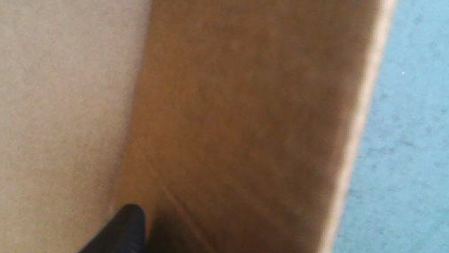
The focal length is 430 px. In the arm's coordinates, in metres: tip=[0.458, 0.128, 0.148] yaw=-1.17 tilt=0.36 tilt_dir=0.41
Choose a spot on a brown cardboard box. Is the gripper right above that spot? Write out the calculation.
Brown cardboard box: pixel (25, 89)
Spot straight below the gripper: (201, 199)
Offset right in the image ≈ -0.070 m
Offset up in the image ≈ 0.044 m
Image right, in the arm's axes = (cos(yaw), sin(yaw)) = (cos(-1.17), sin(-1.17)) = (0.390, -0.921)
Image up, in the arm's axes = (-sin(yaw), cos(yaw)) = (0.921, 0.390)
Move = offset right × image right + offset up × image up = -0.070 × (0.390, -0.921) + 0.044 × (0.921, 0.390) = (0.013, 0.082) m
Target = tip + move = (0.458, 0.128) + (0.013, 0.082) = (0.471, 0.210) m
Distance to move = √(0.013² + 0.082²) = 0.083 m
Lined up (within 0.02 m)? 0.083 ≥ 0.02, so no
